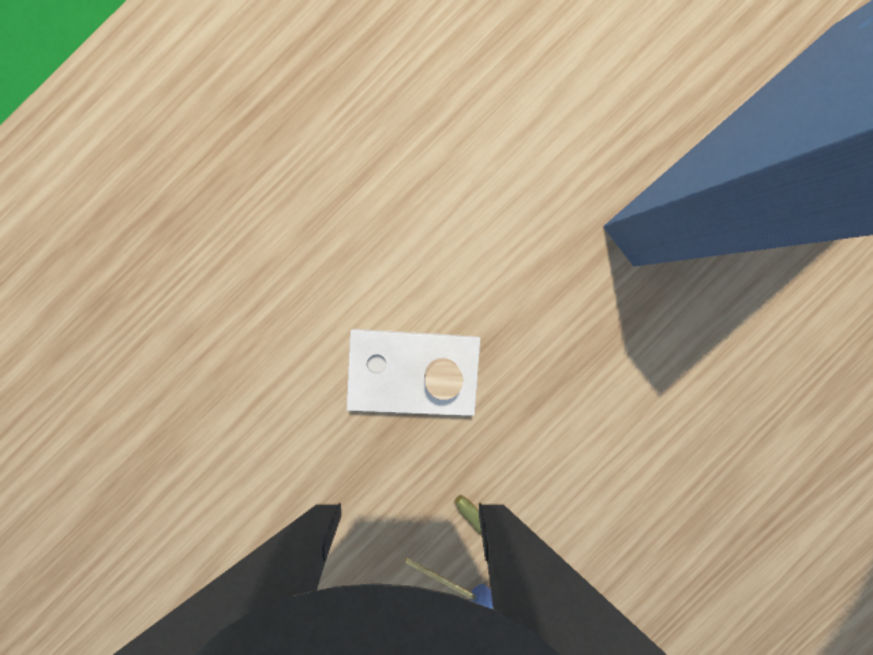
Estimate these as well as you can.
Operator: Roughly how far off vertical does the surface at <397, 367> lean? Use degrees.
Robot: 90 deg.
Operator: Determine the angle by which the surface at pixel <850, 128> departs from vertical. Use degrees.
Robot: 1 deg.
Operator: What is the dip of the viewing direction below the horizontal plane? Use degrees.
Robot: 83 deg.
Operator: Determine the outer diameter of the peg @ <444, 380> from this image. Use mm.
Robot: 24 millimeters.
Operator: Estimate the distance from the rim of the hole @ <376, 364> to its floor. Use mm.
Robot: 6 millimeters.
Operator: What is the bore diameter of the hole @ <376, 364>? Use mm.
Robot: 13 millimeters.
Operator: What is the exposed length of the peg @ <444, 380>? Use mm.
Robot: 15 millimeters.
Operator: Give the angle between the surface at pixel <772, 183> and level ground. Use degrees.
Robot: 90 deg.
